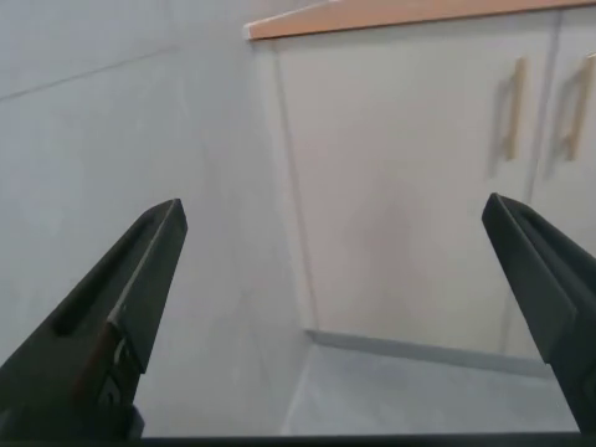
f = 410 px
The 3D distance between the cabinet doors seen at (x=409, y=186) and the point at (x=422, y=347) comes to 46 centimetres.
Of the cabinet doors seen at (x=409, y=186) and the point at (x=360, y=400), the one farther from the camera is the point at (x=360, y=400).
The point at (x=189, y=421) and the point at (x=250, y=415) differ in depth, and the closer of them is the point at (x=189, y=421).
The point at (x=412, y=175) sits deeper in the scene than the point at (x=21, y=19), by 39 centimetres.
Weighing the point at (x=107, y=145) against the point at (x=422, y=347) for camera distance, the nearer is the point at (x=107, y=145).
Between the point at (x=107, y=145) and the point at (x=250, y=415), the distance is 53 centimetres.
